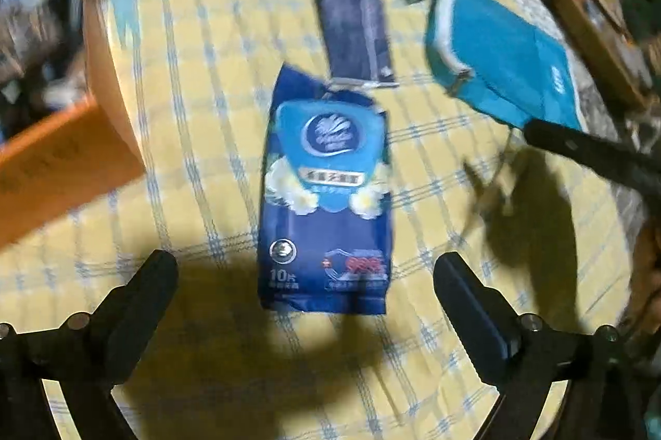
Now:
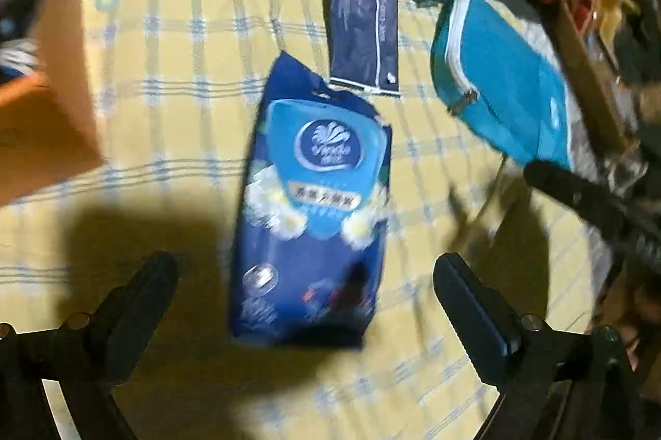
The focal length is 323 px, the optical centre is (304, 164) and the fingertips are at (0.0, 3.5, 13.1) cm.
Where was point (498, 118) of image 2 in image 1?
[498, 93]
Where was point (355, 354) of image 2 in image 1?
[379, 320]
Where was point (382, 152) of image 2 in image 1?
[381, 135]
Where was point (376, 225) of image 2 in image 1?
[383, 198]
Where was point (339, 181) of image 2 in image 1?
[344, 163]
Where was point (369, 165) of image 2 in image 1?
[370, 147]
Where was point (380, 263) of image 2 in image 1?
[391, 232]
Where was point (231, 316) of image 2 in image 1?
[262, 287]
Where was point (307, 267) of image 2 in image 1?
[323, 238]
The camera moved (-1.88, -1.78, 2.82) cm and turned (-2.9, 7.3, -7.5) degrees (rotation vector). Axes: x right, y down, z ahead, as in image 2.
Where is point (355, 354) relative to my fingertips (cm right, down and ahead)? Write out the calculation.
In image 1: (379, 320)
Lens distortion: too large to triangulate
Estimated depth ≈ 16.4 cm
Right of the camera ≈ 3.0 cm
Down from the camera ≈ 11.2 cm
From the fingertips = (right, down, depth) - fingertips = (3.0, 11.2, 16.4) - (0.0, 3.5, 13.1) = (3.0, 7.7, 3.3) cm
Between the fingers? no
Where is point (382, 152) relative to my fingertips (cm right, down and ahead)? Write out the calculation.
In image 1: (381, 135)
Lens distortion: small
With the camera's turn undone = (381, 135) rotated by (2.9, -7.3, 7.5) degrees = (343, 127)
Shift in x = 343 - 382 = -39 px
Pixels from centre = 343 - 304 = 39 px
Depth = (focal length * move right - pixels from centre * move ahead) / shift = (323 * (-1.88) - 39 * 2.82) / (-39) = (-607.24 - 109.98) / (-39) = -717.22 / (-39) = 18.4 cm
Right of the camera = (x - centre x) * depth / focal length = (382 - 304) * 18.4 / 323 = 4.4 cm
Down from the camera = (y - centre y) * depth / focal length = (152 - 164) * 18.4 / 323 = -0.7 cm
From the fingertips = (right, down, depth) - fingertips = (4.4, -0.7, 18.4) - (0.0, 3.5, 13.1) = (4.4, -4.2, 5.3) cm
Between the fingers? no
